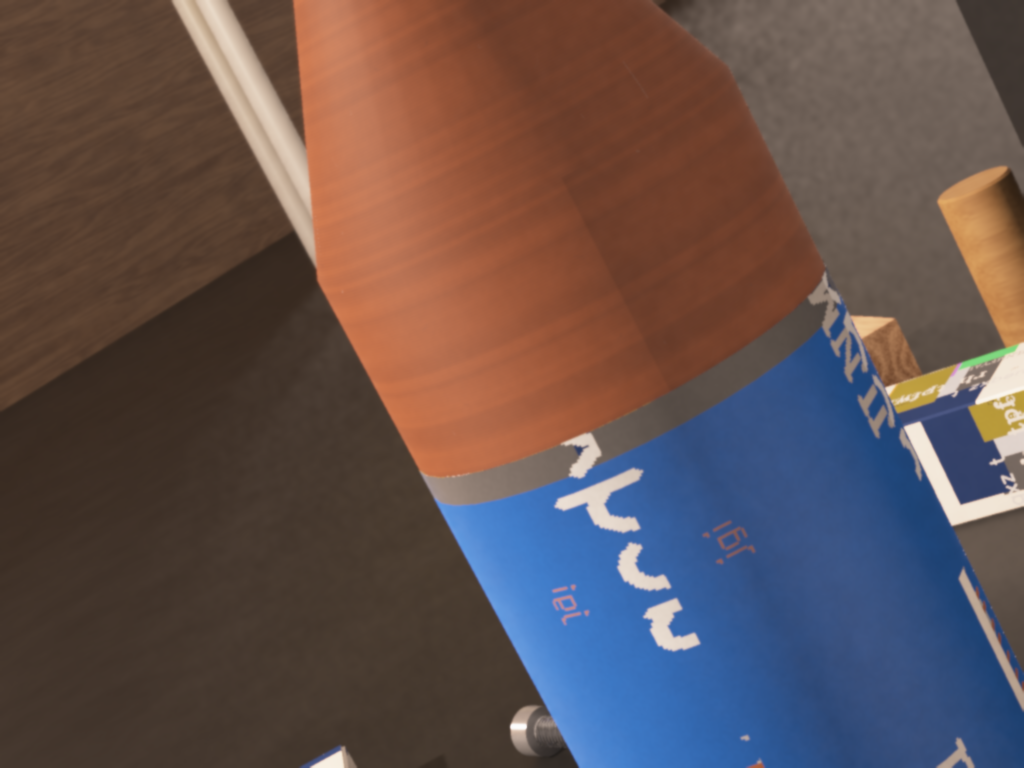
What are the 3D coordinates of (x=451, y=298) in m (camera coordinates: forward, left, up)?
(0.291, 0.009, 0.013)

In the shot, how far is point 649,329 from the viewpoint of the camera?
289mm

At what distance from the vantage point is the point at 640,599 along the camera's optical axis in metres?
0.298

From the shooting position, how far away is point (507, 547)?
30.7 centimetres

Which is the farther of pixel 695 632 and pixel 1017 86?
pixel 1017 86

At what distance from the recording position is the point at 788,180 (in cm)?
139.0

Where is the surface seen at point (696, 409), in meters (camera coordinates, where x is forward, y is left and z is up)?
(0.291, -0.028, -0.004)

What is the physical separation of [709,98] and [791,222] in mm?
25

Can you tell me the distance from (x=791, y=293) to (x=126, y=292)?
3000mm

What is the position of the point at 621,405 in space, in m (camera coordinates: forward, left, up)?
(0.290, -0.016, -0.003)

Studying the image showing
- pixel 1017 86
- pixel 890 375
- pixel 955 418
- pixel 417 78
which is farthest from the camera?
pixel 890 375

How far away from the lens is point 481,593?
0.802m

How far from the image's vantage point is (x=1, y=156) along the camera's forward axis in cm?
309.7

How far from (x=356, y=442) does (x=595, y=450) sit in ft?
3.200

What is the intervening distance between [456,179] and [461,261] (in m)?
0.012

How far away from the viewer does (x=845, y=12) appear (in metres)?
2.325

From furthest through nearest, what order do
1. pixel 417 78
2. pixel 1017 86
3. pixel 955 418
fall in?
1. pixel 1017 86
2. pixel 955 418
3. pixel 417 78

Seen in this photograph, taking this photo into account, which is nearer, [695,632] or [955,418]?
[695,632]

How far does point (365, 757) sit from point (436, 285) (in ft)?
1.381

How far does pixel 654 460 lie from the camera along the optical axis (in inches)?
11.48

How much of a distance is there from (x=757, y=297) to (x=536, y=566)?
0.178 feet

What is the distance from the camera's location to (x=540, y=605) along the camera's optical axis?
0.309 meters
